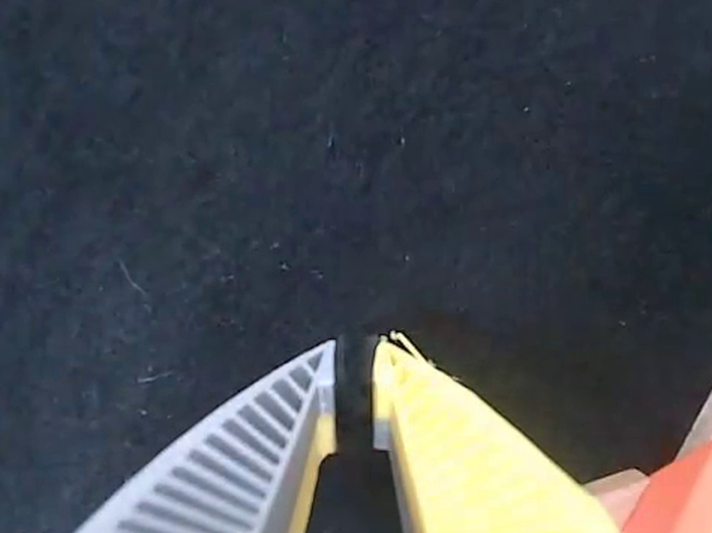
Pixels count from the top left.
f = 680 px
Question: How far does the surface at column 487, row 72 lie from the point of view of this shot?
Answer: I'd say 0.144 m.

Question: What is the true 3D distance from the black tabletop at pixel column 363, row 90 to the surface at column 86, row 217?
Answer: It's about 0.061 m.

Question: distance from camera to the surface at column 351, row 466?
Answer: About 0.146 m from the camera.

